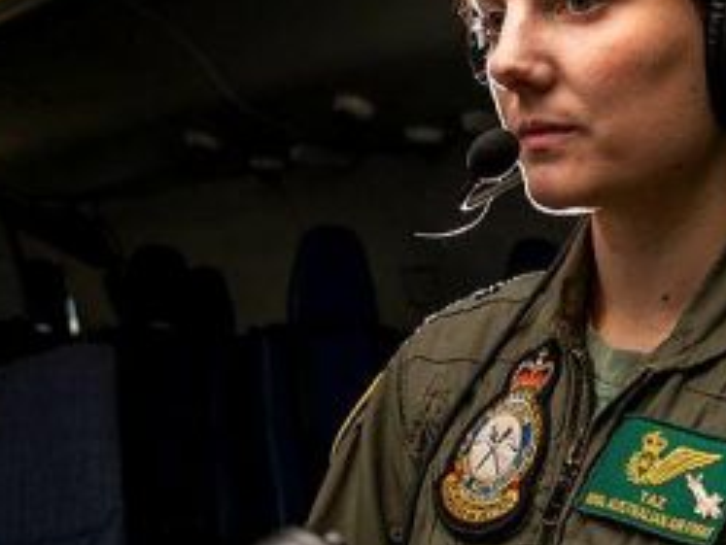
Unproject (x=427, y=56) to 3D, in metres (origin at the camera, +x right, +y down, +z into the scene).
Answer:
(0.20, -0.66, 5.20)

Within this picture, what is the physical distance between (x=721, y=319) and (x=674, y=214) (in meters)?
0.10

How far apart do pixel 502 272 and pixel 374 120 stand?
0.89 m

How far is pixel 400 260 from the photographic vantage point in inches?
228

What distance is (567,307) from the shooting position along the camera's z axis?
48.6 inches

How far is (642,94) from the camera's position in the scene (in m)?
1.12

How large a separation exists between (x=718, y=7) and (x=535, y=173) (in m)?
0.17

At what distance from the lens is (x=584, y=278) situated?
1.25 m

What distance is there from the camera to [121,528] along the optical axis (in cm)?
266

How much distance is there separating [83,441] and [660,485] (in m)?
1.73

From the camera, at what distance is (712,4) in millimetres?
1117

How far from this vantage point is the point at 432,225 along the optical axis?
5.55m

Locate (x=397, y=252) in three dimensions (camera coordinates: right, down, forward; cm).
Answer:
(12, -7, 580)

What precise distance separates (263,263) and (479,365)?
18.6 ft

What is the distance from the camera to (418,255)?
18.7ft

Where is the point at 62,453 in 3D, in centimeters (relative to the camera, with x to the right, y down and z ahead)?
(-45, 28, 265)

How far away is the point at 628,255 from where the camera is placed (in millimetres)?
1203
